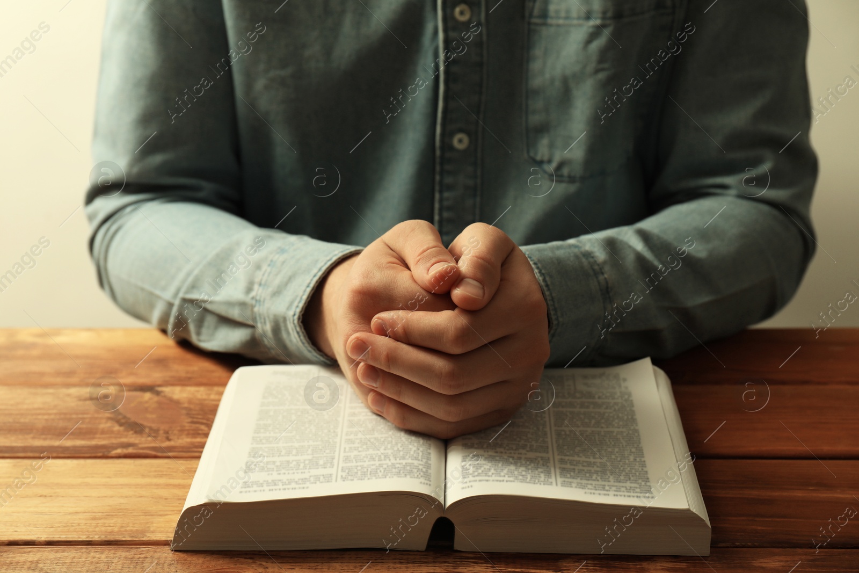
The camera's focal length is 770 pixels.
the open book at column 476, row 478 len ... 266 mm
line length the shirt cuff at column 294, row 297 to the open book at column 476, row 478 ... 173 mm
